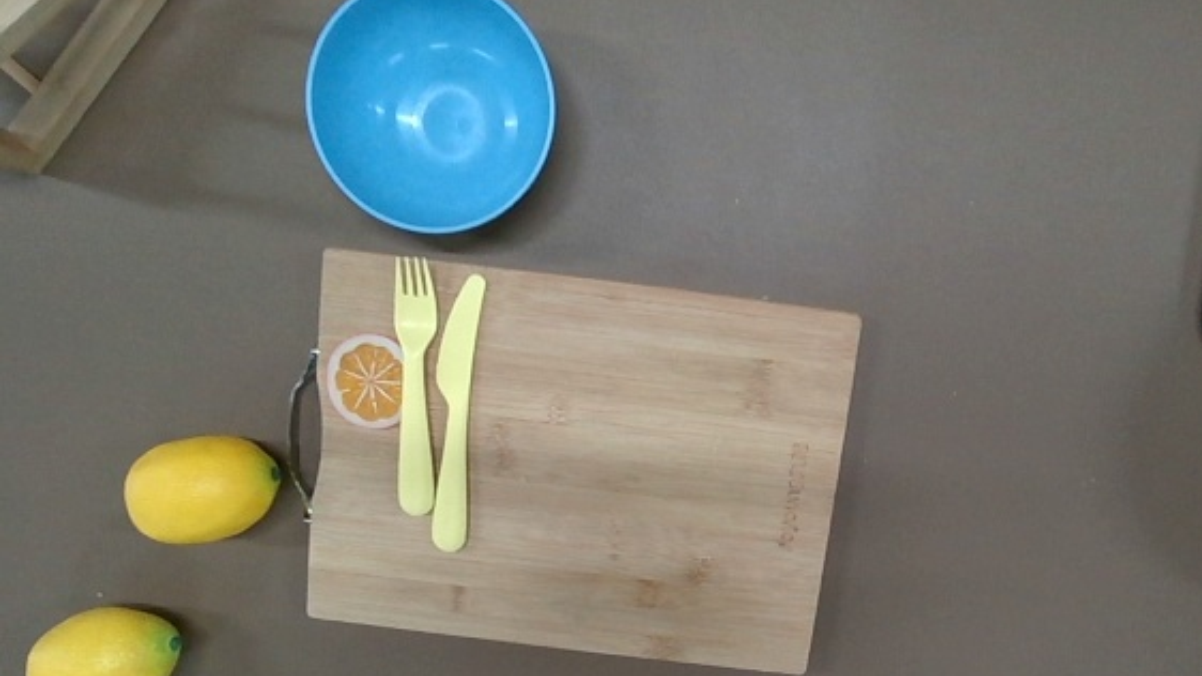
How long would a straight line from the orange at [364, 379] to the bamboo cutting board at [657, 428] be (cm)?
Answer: 18.2
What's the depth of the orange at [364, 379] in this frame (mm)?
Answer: 507
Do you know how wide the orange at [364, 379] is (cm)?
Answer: 4.7
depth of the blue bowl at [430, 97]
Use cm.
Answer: 48.5
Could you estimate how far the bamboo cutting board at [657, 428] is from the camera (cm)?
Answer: 51.5
